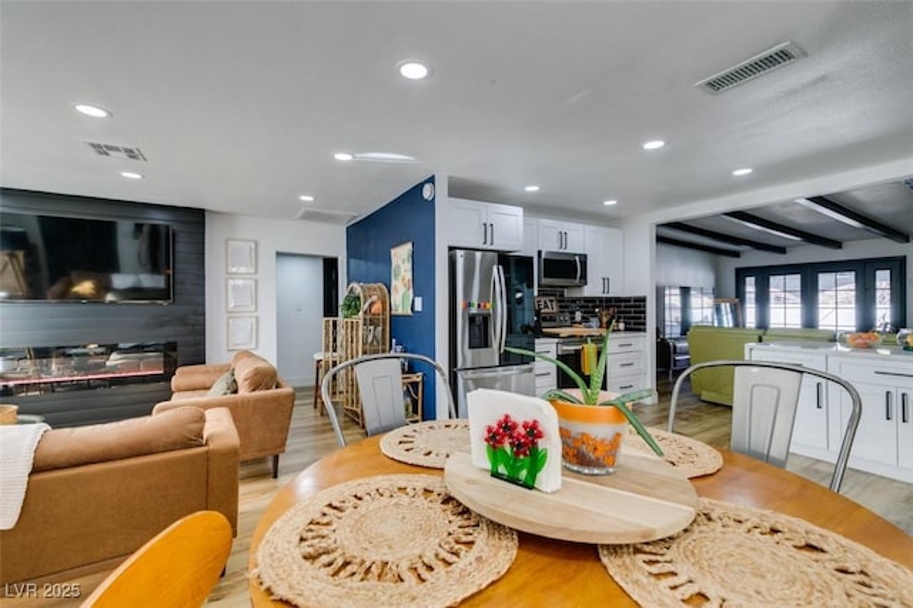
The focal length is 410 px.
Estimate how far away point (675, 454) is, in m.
1.308
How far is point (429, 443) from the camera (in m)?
1.409
